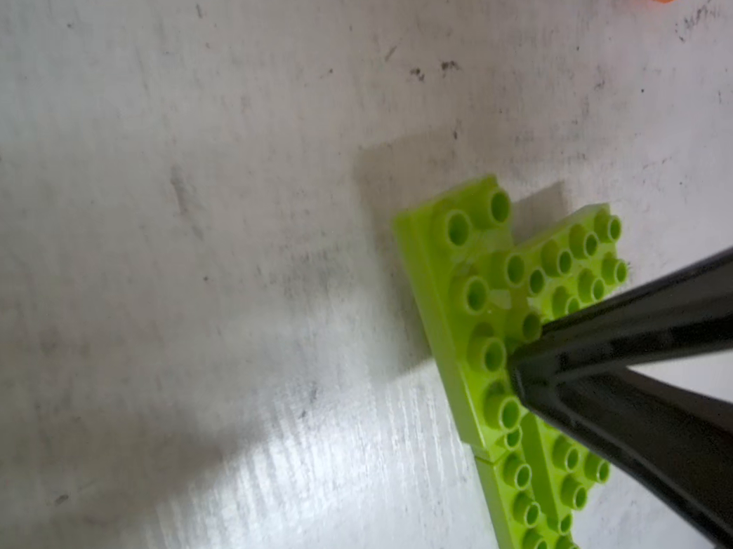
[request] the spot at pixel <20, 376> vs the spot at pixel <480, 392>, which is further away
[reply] spot at pixel <480, 392>
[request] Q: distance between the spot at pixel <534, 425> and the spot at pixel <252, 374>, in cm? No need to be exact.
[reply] 10
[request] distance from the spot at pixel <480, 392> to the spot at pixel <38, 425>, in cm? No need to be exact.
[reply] 11
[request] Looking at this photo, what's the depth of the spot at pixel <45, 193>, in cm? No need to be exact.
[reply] 10
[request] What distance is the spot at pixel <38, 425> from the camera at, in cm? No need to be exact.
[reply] 10
